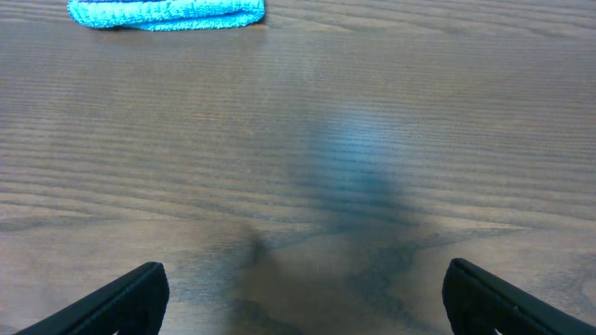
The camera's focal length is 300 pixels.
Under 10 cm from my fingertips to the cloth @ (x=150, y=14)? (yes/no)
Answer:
no
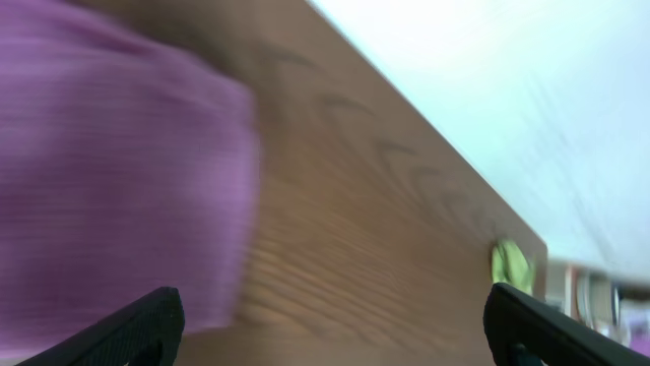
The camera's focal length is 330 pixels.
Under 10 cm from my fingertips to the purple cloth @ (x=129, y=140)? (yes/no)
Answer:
no
